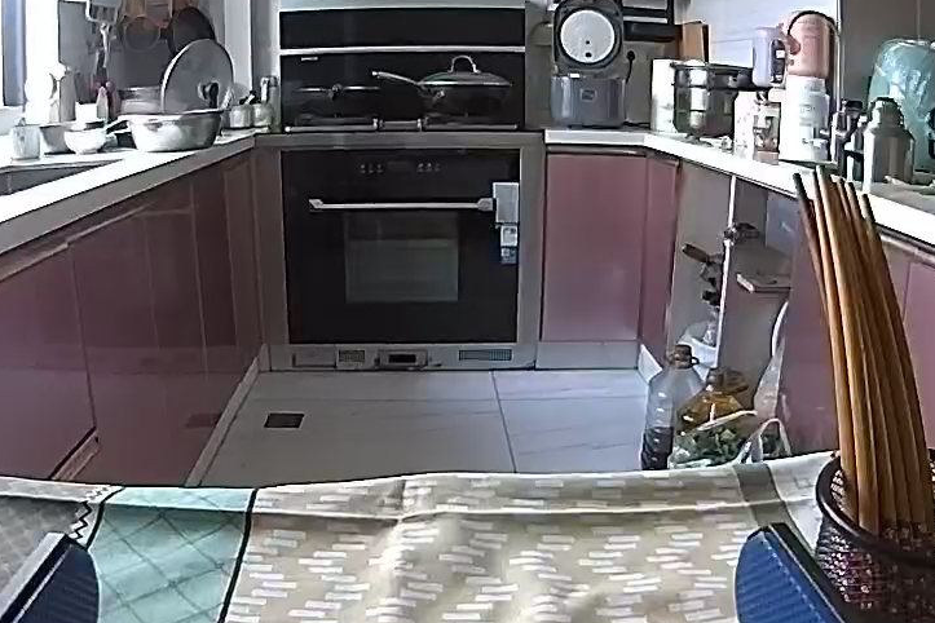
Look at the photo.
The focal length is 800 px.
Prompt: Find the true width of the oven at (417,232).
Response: 32.7 inches

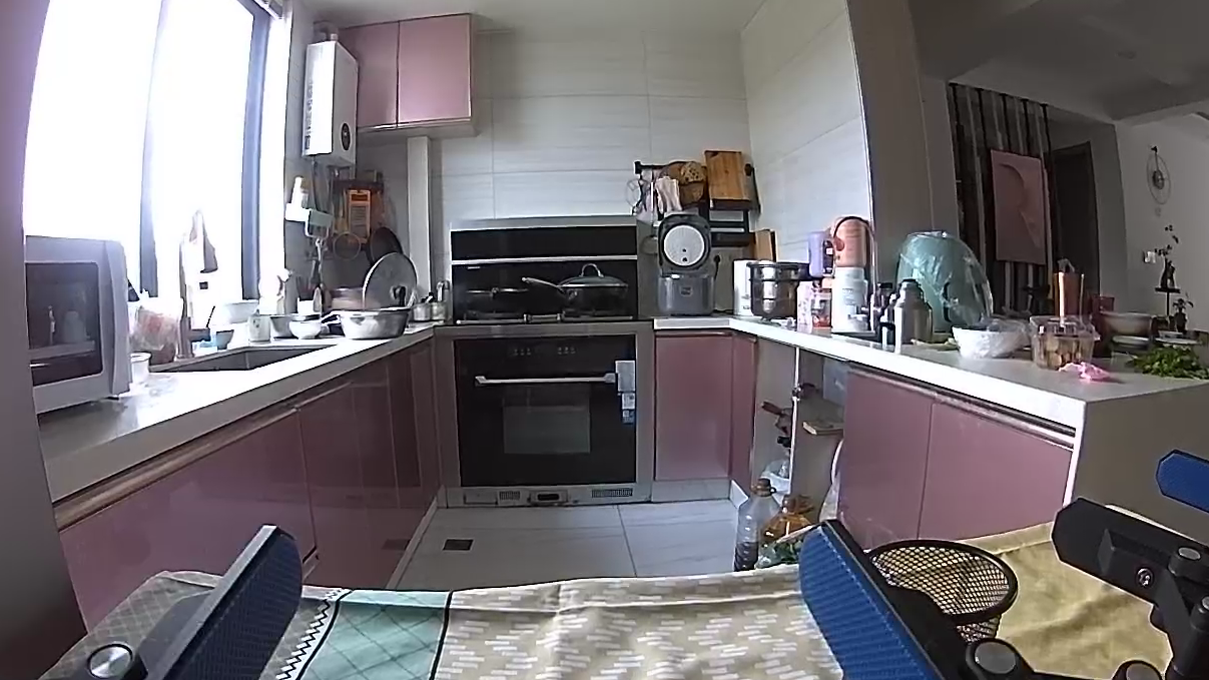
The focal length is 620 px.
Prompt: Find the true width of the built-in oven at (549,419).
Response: 32.9 inches

